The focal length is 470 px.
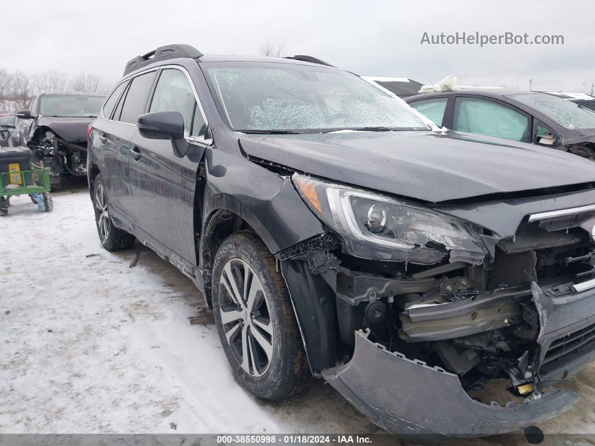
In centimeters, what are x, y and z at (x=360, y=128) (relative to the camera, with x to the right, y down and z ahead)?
(37, -56, 277)

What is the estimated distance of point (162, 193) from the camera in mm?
3121

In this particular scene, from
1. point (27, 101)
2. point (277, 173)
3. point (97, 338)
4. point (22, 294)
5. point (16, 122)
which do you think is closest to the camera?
point (277, 173)

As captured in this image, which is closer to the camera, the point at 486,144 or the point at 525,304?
the point at 525,304

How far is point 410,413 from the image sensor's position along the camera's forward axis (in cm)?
167

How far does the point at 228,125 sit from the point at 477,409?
1.82 m

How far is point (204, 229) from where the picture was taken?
2.63 m

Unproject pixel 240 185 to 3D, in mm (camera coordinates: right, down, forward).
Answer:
(-273, -178, 2250)

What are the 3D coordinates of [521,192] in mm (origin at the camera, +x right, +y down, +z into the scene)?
(880, -121, 1844)

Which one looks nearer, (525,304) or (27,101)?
(525,304)

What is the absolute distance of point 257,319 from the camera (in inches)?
90.1

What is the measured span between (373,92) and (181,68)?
4.54 ft

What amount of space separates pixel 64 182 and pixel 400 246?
9.75 metres

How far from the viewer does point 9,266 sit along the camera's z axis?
457cm

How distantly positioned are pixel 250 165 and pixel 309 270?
66 cm

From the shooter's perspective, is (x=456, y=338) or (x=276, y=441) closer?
(x=456, y=338)

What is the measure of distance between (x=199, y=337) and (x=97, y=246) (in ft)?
9.23

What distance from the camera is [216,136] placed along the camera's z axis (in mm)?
2560

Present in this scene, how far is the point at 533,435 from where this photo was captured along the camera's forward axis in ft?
7.06

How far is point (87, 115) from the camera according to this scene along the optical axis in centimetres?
922

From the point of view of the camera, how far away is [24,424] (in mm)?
2250

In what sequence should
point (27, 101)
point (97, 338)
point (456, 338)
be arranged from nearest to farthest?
point (456, 338), point (97, 338), point (27, 101)

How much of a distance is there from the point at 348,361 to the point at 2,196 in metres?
6.79
